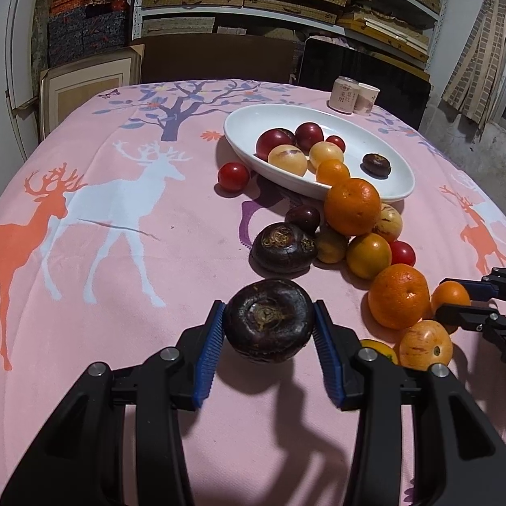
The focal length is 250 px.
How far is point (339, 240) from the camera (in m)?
0.19
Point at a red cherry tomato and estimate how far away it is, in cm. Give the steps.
Position in the image: (231, 175)
Edge pixels: (217, 177), (249, 177)
Apparent size = 249 - 217 = 32 px
True size ≈ 3.0 cm
Distance from the camera = focal length * true size / apparent size = 250 * 3.0 / 32 = 23.4 cm
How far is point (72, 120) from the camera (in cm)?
31.5
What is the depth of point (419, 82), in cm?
120.9
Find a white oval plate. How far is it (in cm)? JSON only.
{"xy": [245, 123], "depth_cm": 31.6}
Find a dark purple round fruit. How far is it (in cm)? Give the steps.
Position in the image: (270, 316)
Edge pixels: (223, 320), (314, 320)
Apparent size = 314 - 223 = 91 px
True size ≈ 4.0 cm
Distance from the camera = focal length * true size / apparent size = 250 * 4.0 / 91 = 11.0 cm
